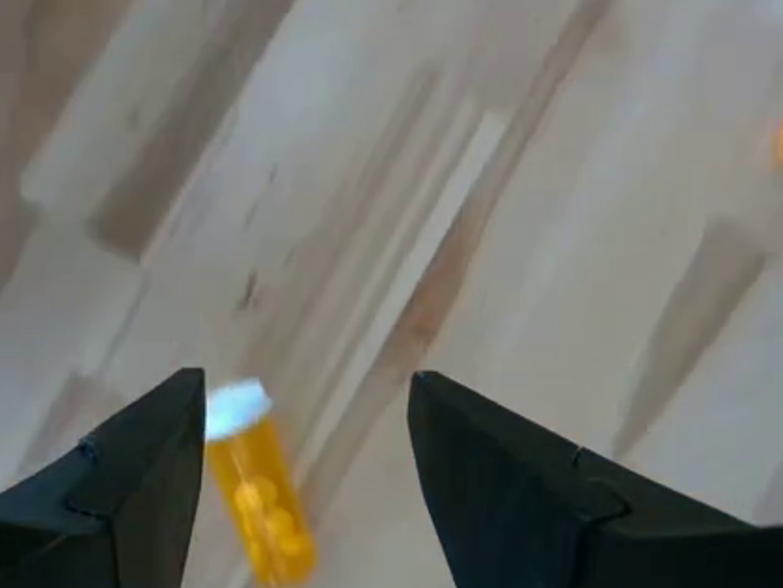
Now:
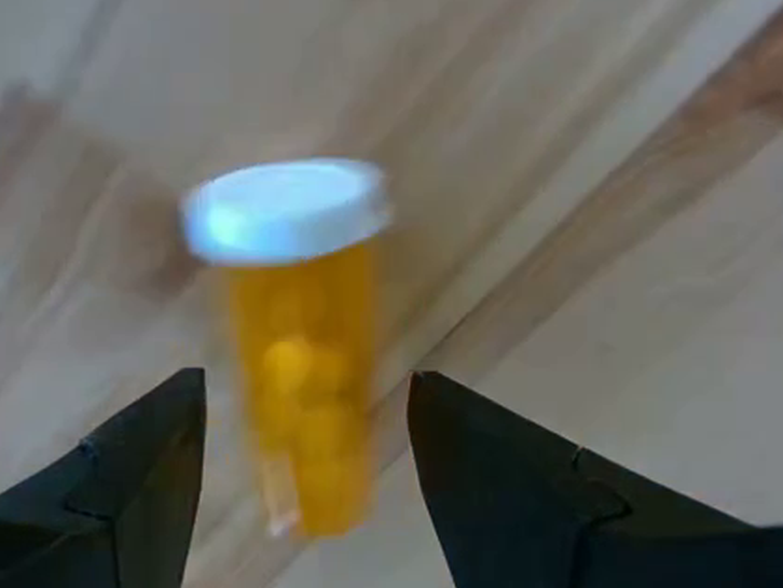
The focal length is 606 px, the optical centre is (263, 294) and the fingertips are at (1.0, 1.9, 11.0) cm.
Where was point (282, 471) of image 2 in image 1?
[256, 554]
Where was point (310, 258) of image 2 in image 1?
[247, 427]
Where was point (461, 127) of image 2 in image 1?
[294, 362]
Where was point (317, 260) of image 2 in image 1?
[250, 427]
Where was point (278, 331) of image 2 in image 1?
[240, 475]
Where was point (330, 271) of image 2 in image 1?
[258, 433]
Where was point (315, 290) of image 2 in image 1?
[255, 446]
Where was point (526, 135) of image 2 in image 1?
[324, 361]
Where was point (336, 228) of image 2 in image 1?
[254, 408]
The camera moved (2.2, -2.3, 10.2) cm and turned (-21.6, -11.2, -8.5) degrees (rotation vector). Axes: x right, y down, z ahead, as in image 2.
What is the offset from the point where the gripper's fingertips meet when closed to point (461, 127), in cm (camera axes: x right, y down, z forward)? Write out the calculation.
Same point in image 1: (294, 362)
Lens distortion: small
With the camera's turn undone = (294, 362) rotated by (21.6, 11.2, 8.5) degrees = (426, 142)
Parallax in x = 426 − 461 = -35 px
Pixels from centre = 426 − 263 = 163 px
Depth = (focal length × move right − pixels from centre × move ahead) / parallax = (606 × 2.2 − 163 × 10.2) / (-35) = (1333.2 − 1662.6) / (-35) = -329.4 / (-35) = 9.4 cm
Right of the camera = (x − centre x) × depth / focal length = (461 − 263) × 9.4 / 606 = 3.1 cm
Down from the camera = (y − centre y) × depth / focal length = (127 − 294) × 9.4 / 606 = -2.6 cm
From the fingertips = (right, down, depth) − fingertips = (3.1, -2.6, 9.4) − (1.0, 1.9, 11.0) = (2.1, -4.5, -1.6) cm
Between the fingers? no
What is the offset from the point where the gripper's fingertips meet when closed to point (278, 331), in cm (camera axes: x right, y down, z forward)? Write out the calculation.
Same point in image 1: (240, 475)
Lens distortion: small
With the camera's turn undone = (240, 475) rotated by (21.6, 11.2, 8.5) degrees = (350, 246)
Parallax in y = 246 − 331 = -85 px
Pixels from centre = 246 − 294 = -48 px
Depth = (focal length × move down − pixels from centre × move ahead) / parallax = (606 × (-2.3) − (-48) × 10.2) / (-85) = (-1393.8 − (-489.6)) / (-85) = -904.2 / (-85) = 10.6 cm
Right of the camera = (x − centre x) × depth / focal length = (278 − 263) × 10.6 / 606 = 0.3 cm
Down from the camera = (y − centre y) × depth / focal length = (331 − 294) × 10.6 / 606 = 0.6 cm
From the fingertips = (right, down, depth) − fingertips = (0.3, 0.6, 10.6) − (1.0, 1.9, 11.0) = (-0.7, -1.3, -0.4) cm
Between the fingers? maybe
